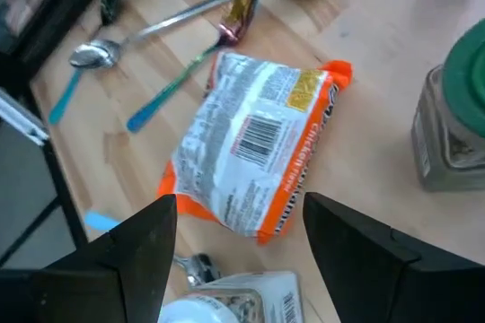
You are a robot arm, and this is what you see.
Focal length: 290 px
The three-part move needed to put the fingertips on the green-lidded jar located at [467, 117] is 6 centimeters to the right, 4 centimeters up and 1 centimeter back.
Distance from the fingertips to the packet located at [252, 153]: 9 centimeters.
